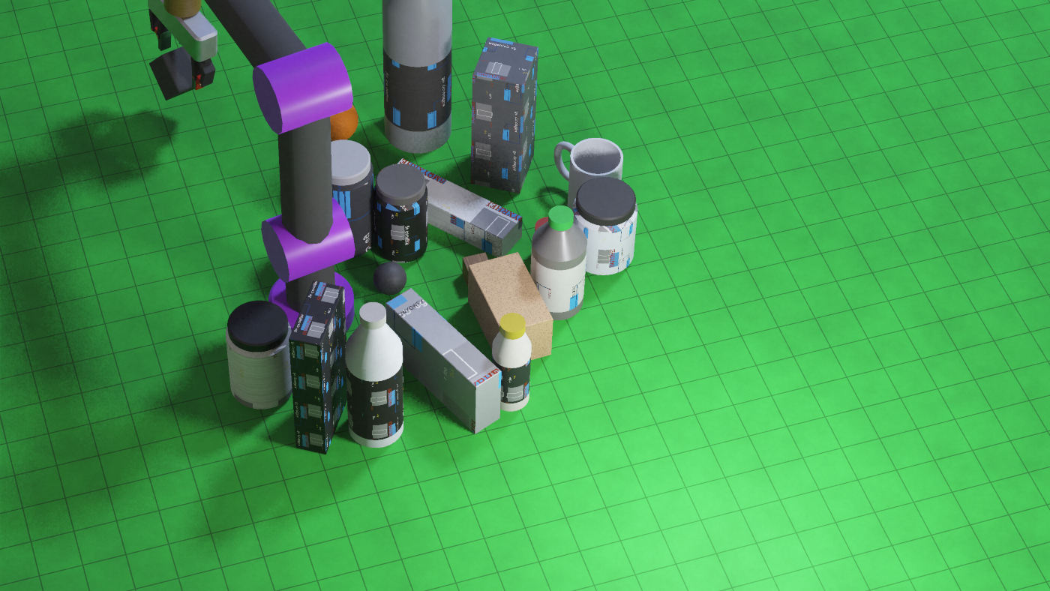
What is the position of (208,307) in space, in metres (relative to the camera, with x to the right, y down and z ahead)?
(-0.391, 0.014, 3.077)

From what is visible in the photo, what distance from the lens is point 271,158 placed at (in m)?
3.249

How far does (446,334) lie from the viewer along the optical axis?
2942 mm

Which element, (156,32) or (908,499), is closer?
(908,499)

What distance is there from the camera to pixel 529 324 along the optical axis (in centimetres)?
298.4

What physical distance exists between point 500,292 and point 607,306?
0.155m

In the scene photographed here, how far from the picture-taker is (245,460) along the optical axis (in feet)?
9.587

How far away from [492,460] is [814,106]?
2.432 ft

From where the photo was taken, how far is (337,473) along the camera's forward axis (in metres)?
2.913

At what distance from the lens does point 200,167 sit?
10.613ft

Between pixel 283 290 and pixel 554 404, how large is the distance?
1.192 ft

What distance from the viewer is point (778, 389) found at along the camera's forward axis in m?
3.015

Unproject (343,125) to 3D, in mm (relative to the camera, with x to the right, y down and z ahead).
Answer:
(-236, -221, 3235)

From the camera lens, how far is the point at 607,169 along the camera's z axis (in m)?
3.194

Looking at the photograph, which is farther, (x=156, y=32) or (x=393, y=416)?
(x=156, y=32)

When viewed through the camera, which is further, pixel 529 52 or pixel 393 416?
pixel 529 52

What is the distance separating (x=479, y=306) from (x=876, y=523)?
1.802 feet
